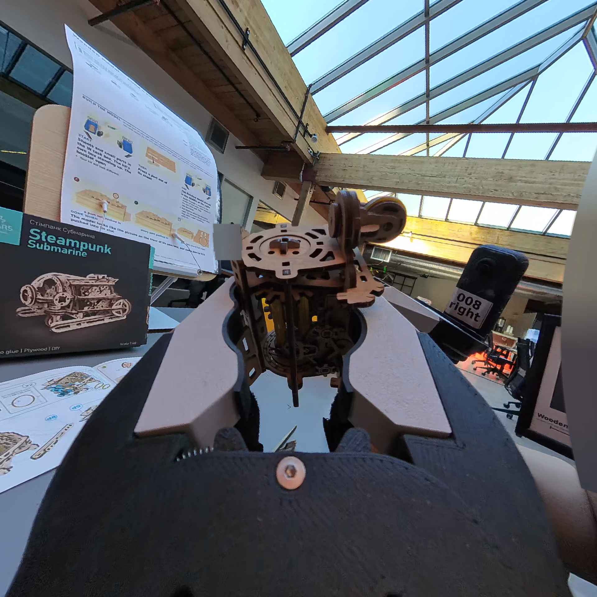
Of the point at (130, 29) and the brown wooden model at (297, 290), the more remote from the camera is the point at (130, 29).
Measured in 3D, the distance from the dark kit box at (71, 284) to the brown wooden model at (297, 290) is 37.6 cm.
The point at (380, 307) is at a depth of 10.4 cm.
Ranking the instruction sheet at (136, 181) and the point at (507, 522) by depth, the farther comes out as the instruction sheet at (136, 181).
